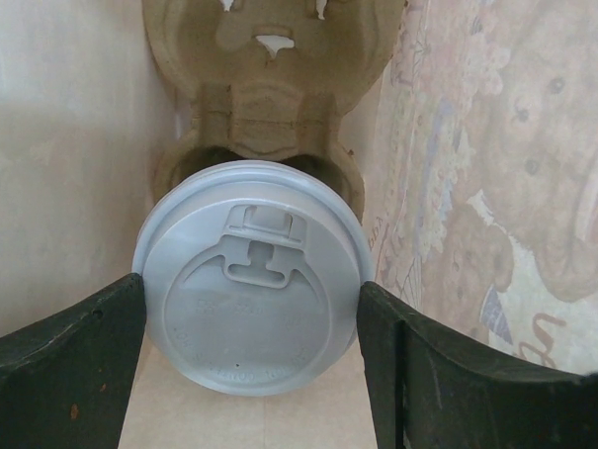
The white lid near <252, 264> appears at a camera distance of 14.3 centimeters.
To be in line with the white lid near <252, 264>, the fingertips should slide 0.1 centimeters to the right.
